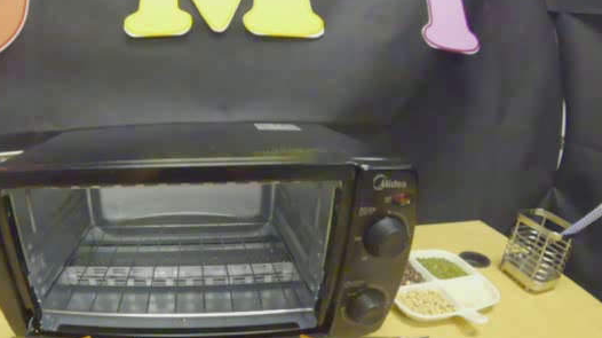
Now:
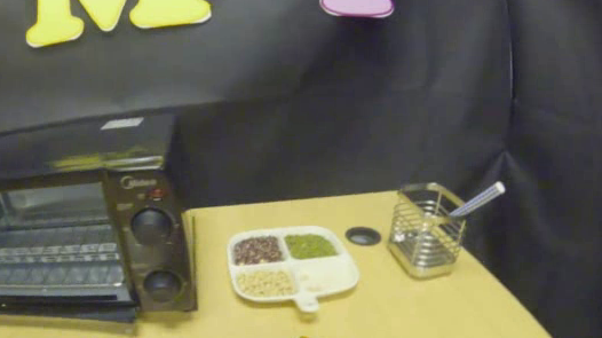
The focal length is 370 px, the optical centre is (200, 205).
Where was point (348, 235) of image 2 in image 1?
[463, 258]
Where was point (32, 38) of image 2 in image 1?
[131, 26]
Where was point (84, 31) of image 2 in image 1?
[191, 28]
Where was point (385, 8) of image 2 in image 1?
[472, 45]
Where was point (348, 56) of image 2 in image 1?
[437, 88]
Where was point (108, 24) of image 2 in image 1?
[219, 24]
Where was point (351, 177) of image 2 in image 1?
[432, 206]
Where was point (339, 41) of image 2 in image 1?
[432, 73]
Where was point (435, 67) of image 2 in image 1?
[503, 104]
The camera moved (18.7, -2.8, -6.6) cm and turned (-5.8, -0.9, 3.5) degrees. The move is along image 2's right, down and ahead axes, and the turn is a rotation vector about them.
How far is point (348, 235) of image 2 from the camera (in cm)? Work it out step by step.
Match in image 1: (463, 258)
Lens distortion: too large to triangulate
Depth ~ 50.0 cm
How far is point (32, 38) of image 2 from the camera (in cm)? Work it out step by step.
Match in image 1: (131, 26)
Lens distortion: too large to triangulate
Depth ~ 57.8 cm
